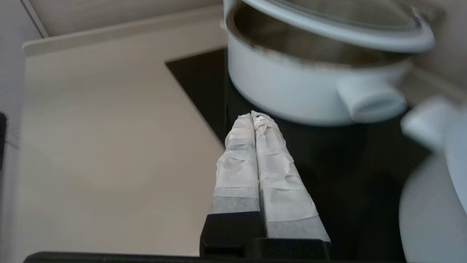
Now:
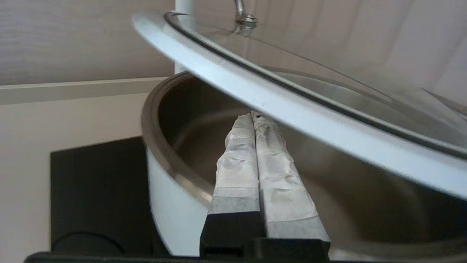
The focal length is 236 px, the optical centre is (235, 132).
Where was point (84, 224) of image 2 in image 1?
[202, 89]
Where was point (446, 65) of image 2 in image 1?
out of view
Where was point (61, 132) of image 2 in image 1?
[162, 51]
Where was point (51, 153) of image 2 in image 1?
[167, 63]
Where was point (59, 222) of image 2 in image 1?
[190, 89]
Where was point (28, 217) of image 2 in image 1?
[175, 88]
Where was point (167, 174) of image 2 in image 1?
[251, 48]
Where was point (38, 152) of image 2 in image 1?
[158, 62]
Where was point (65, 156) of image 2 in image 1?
[173, 63]
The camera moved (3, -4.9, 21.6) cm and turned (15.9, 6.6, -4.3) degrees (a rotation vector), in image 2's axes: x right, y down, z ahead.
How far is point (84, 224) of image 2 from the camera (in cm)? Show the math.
Match in image 1: (202, 89)
Lens distortion: small
Corrected for the turn = (202, 89) rotated by (-15.9, -6.6, 4.3) degrees = (175, 151)
Shift in x = 175 - 84 = 91 px
Pixels from centre = 175 - 235 = -60 px
Depth = (focal length * move right - pixels from centre * move ahead) / shift = (236 * 3 - (-60) * 21.6) / 91 = (708 - (-1296)) / 91 = 2004 / 91 = 22.0 cm
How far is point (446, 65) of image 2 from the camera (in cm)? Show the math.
Match in image 1: out of view, so can't triangulate
Depth by eye: about 30.9 cm
